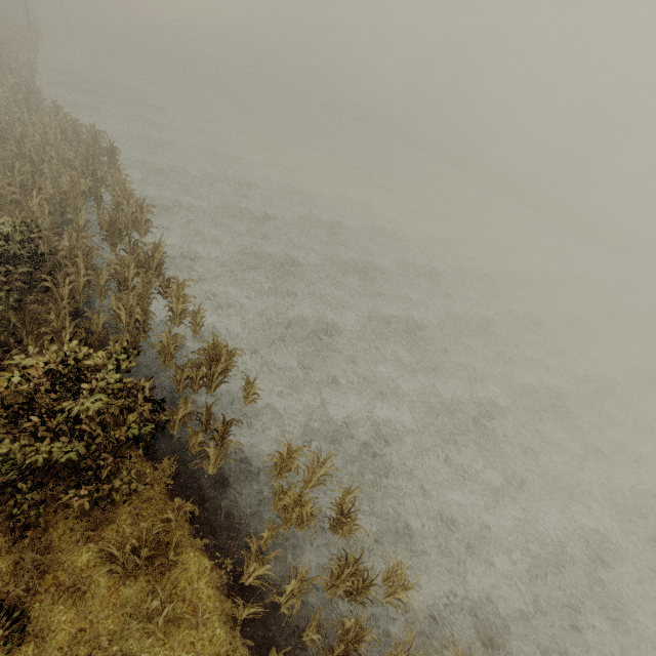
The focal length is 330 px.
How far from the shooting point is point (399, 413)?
11.7 meters

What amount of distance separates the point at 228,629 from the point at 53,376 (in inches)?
223

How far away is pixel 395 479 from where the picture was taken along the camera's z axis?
384 inches

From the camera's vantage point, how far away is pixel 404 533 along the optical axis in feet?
28.4

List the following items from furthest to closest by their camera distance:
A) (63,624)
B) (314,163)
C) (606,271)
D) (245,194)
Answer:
(606,271) → (314,163) → (245,194) → (63,624)

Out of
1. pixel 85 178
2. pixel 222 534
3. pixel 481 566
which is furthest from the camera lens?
pixel 85 178

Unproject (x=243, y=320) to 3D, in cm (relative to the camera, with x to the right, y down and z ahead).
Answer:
(-331, -30, 1284)

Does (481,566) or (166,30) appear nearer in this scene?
(481,566)

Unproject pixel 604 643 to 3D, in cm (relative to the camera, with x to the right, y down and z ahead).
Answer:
(690, 787, 819)

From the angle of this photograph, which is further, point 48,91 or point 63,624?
point 48,91

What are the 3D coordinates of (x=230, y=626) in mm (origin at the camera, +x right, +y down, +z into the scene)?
(-1864, 5690, 6246)

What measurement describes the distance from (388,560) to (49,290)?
1253 centimetres

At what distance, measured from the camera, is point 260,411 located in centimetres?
1006

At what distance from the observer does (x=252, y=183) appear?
23.7 meters

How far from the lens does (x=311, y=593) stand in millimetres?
7070

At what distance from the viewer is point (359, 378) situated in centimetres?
1238

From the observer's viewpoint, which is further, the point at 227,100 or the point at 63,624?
the point at 227,100
